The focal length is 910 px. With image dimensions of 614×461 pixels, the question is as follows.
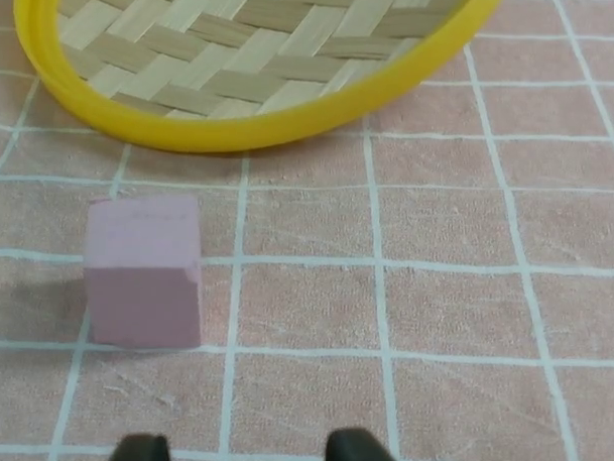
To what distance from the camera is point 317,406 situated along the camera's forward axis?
278 millimetres

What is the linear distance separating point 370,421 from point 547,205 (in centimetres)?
12.5

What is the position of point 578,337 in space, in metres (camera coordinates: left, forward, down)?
(-0.086, 0.303, 0.034)

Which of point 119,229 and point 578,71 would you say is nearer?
point 119,229

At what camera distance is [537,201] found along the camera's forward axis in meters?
0.355

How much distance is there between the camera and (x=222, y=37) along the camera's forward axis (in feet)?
1.381

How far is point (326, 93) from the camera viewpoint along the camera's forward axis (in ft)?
1.232

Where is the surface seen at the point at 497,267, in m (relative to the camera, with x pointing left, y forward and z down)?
(-0.066, 0.327, 0.013)

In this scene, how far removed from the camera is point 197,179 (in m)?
0.360

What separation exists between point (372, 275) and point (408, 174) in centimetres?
6.1

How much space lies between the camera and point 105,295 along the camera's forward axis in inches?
10.77

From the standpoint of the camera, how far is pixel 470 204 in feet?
1.158

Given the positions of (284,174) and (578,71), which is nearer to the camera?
(284,174)

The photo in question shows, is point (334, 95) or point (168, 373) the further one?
point (334, 95)

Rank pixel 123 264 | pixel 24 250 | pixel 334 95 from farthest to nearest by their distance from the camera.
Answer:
pixel 334 95
pixel 24 250
pixel 123 264

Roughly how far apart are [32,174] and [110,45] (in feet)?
0.296

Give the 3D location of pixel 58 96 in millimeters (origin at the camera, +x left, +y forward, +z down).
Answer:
(106, 387, -58)

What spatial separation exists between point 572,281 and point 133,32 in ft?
0.748

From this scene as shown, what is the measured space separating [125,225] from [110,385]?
51 mm

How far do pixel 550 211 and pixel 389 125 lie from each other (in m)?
0.077

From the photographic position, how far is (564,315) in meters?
0.310

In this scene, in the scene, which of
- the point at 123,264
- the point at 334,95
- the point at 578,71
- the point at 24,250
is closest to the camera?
the point at 123,264

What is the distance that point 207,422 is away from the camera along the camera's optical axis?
27.1cm
